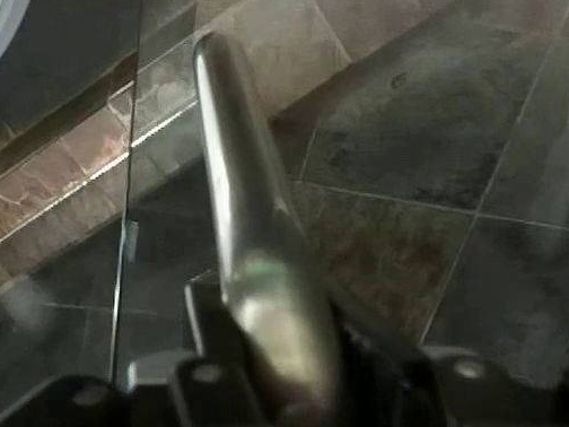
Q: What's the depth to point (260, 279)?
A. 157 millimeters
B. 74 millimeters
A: A
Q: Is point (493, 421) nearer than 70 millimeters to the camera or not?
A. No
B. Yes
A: A
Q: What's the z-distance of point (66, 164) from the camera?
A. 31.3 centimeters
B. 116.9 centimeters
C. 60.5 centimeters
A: B
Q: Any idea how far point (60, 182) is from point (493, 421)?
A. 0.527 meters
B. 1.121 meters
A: B
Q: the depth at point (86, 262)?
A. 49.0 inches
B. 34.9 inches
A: A
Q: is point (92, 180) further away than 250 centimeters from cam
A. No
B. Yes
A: A
